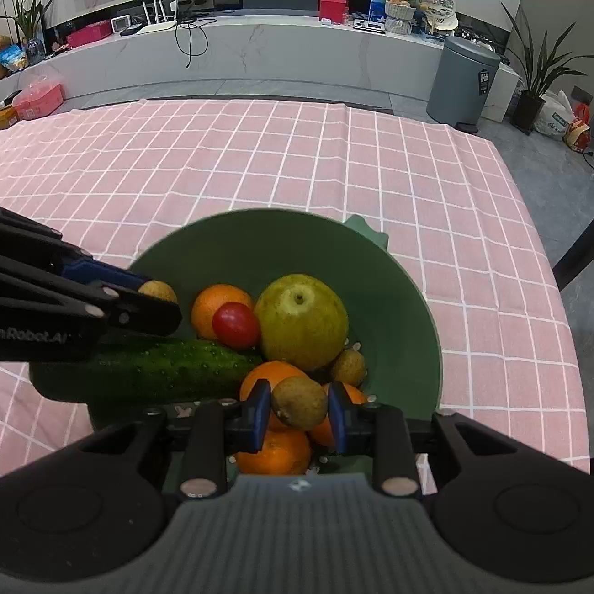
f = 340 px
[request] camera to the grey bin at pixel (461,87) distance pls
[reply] ~42.2 in.
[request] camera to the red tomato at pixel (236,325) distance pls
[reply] ~7.1 in.
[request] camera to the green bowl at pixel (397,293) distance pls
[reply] ~7.5 in.
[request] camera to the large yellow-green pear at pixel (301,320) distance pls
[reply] ~6.9 in.
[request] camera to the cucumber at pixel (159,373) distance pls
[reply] ~5.7 in.
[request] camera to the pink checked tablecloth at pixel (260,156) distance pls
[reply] ~13.5 in.
